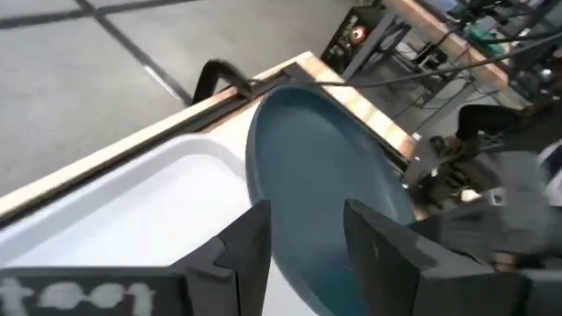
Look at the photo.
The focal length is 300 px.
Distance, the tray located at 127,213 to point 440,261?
0.341 m
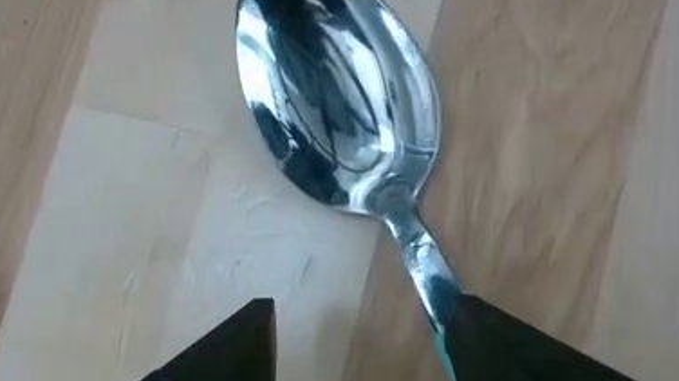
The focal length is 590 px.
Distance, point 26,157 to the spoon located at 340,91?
0.087 m
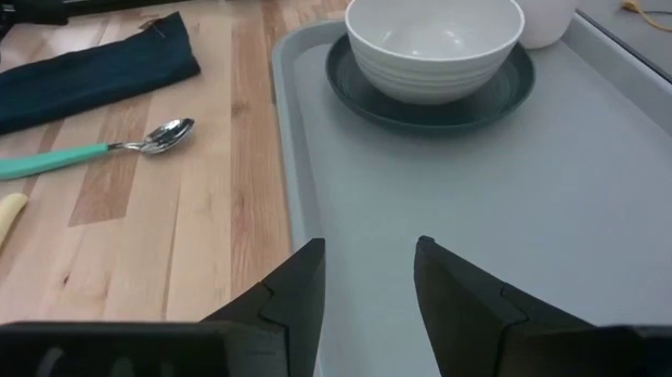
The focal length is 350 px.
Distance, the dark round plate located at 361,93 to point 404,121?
0.060 m
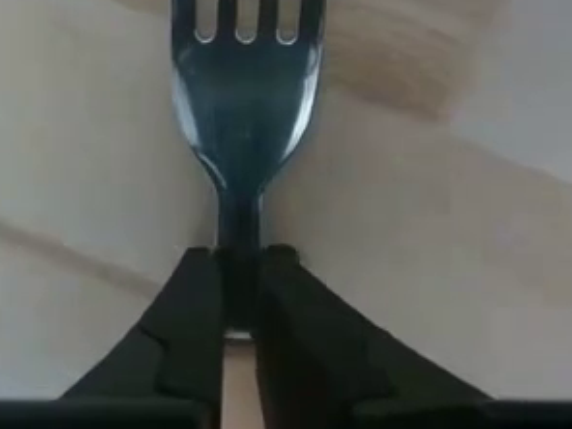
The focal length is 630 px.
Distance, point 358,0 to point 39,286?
0.073 m
